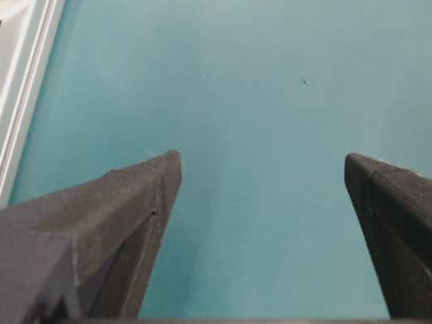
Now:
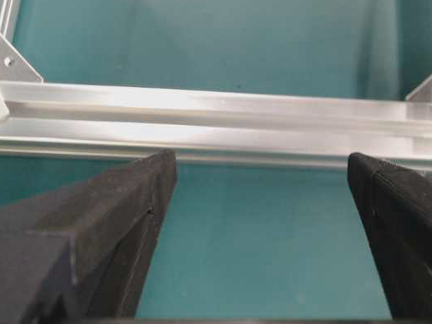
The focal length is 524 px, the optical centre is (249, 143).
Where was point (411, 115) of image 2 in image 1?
out of view
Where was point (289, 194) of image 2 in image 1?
out of view
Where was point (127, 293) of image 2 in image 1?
on the gripper
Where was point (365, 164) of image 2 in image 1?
on the gripper
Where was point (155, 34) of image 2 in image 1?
[181, 268]
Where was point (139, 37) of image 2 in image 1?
[160, 272]
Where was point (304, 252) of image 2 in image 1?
out of view
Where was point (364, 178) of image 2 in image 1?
on the gripper
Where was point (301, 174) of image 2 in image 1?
out of view
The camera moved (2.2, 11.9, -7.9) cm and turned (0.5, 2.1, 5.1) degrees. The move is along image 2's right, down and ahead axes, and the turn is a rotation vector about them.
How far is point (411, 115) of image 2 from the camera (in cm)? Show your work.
Match in image 1: out of view, so can't triangulate
Depth ≈ 26.1 cm
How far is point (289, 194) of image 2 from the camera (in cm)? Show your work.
Match in image 1: out of view, so can't triangulate
Depth ≈ 27.3 cm
